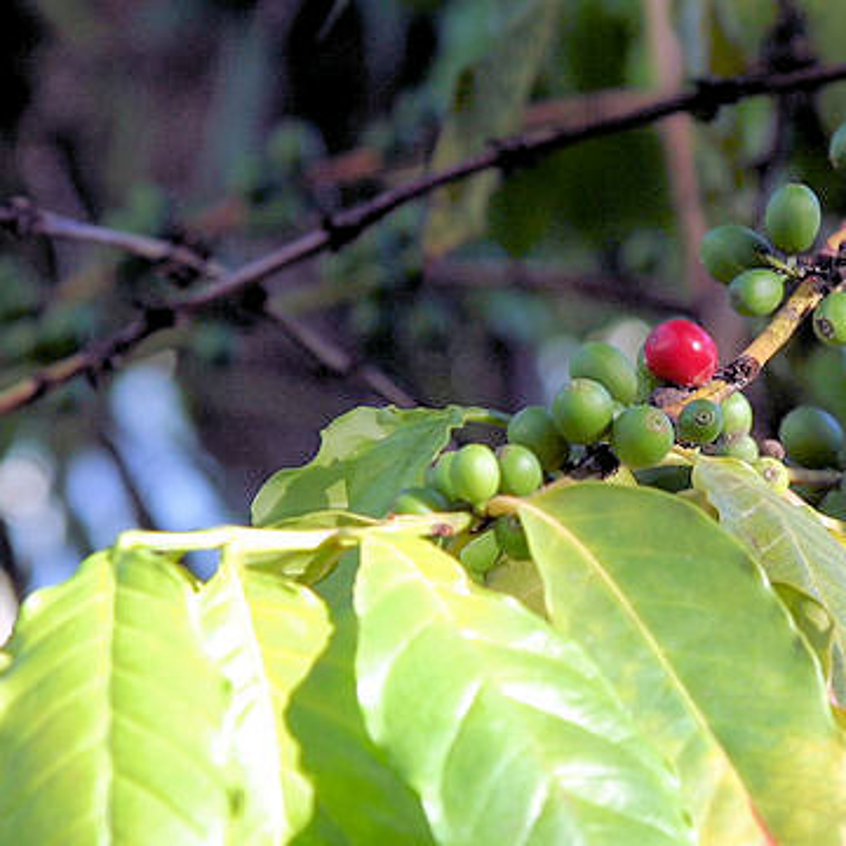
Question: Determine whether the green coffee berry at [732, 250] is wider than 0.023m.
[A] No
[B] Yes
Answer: [A]

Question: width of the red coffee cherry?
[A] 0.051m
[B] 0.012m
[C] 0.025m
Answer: [B]

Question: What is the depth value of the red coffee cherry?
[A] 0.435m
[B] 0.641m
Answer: [A]

